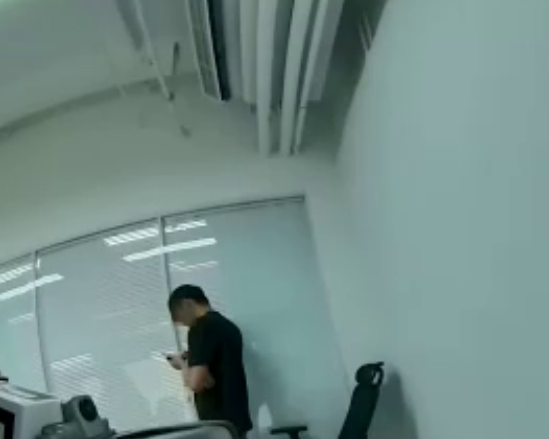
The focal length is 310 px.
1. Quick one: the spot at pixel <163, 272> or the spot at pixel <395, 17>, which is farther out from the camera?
the spot at pixel <163, 272>
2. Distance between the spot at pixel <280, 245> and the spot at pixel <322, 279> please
0.40 m
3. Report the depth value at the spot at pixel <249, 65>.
2.01 m
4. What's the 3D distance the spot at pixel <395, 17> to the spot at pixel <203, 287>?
2.01 m
